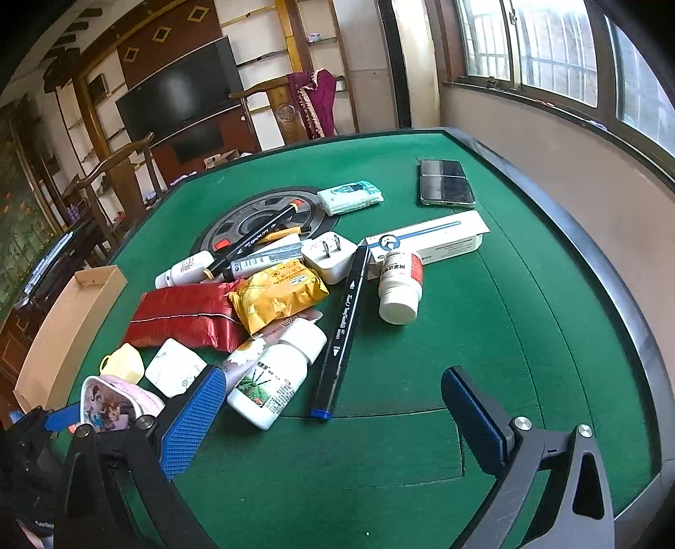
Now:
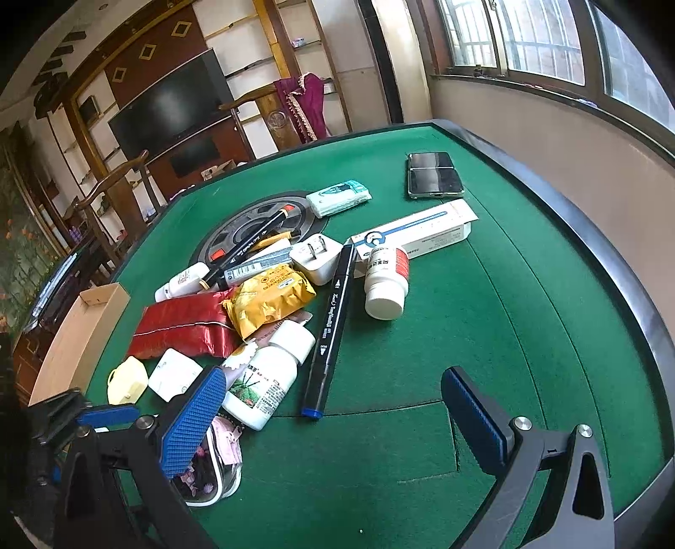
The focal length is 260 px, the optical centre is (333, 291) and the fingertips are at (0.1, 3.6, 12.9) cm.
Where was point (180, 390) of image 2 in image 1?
[180, 384]
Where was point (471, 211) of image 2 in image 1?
[483, 223]
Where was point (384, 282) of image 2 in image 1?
[400, 286]
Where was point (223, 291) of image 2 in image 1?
[229, 282]
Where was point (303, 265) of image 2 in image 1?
[315, 262]
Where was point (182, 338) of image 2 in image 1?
[184, 329]
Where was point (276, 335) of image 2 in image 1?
[287, 332]
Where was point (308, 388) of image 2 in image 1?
[319, 388]
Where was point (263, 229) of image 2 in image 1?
[273, 222]
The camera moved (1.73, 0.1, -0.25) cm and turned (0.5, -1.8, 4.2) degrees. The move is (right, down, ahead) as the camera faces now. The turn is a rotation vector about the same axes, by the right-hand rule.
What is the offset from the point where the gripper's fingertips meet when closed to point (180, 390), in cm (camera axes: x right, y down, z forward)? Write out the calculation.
In image 1: (180, 384)
Lens distortion: too large to triangulate
Depth by eye ~ 18.2 cm
Right of the camera ~ -13.1 cm
Down from the camera ~ 8.4 cm
Offset = (right, down, depth) - fingertips = (-13.1, 8.4, 18.2) - (0.1, 3.6, 12.9) = (-13.2, 4.8, 5.3) cm
Is that point where the fingertips would close? no
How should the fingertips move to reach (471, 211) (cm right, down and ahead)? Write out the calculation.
In image 1: (483, 223)
Lens distortion: too large to triangulate
Depth by eye ~ 23.6 cm
Right of the camera ~ 14.4 cm
Down from the camera ~ -8.4 cm
Offset = (right, down, depth) - fingertips = (14.4, -8.4, 23.6) - (0.1, 3.6, 12.9) = (14.3, -12.0, 10.7) cm
Is that point where the fingertips would close? no
